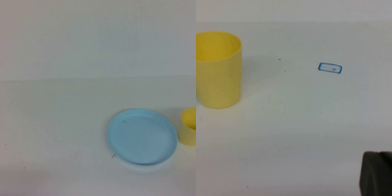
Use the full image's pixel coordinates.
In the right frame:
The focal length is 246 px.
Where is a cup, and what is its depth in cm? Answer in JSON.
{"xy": [213, 69], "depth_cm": 29.3}
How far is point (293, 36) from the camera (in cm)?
49.3
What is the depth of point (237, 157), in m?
0.281
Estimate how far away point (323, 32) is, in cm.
50.5
